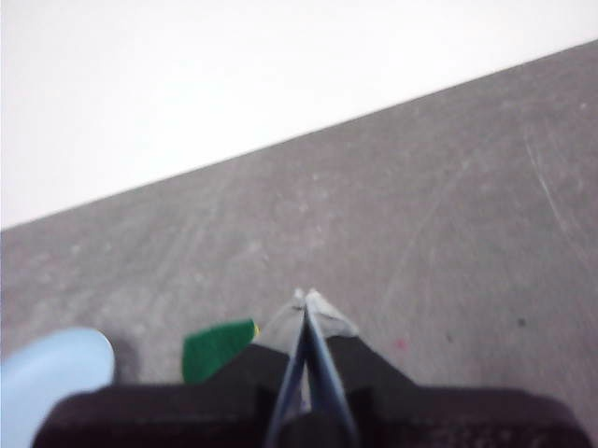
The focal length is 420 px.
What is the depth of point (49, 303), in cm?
58.5
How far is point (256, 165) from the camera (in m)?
0.749
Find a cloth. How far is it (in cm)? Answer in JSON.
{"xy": [218, 349], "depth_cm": 34.7}
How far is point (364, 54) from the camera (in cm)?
71.9
